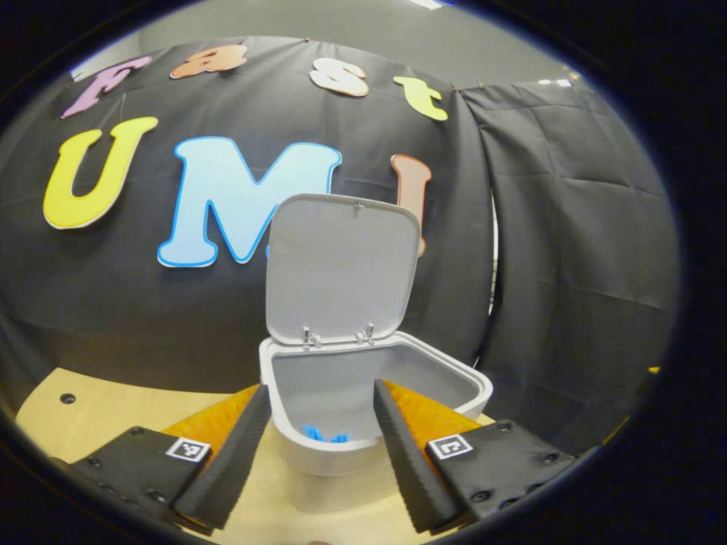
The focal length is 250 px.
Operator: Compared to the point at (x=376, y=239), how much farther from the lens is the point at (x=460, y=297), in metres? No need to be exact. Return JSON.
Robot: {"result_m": 0.42}
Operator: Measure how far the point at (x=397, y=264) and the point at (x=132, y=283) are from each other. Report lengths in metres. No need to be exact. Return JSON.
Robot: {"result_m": 0.53}
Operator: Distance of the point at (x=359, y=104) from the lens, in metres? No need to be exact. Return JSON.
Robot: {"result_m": 0.59}
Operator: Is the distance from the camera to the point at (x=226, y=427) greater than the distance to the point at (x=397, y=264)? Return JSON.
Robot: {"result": false}
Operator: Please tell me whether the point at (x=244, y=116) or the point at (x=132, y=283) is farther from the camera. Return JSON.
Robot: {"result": "point at (x=244, y=116)"}
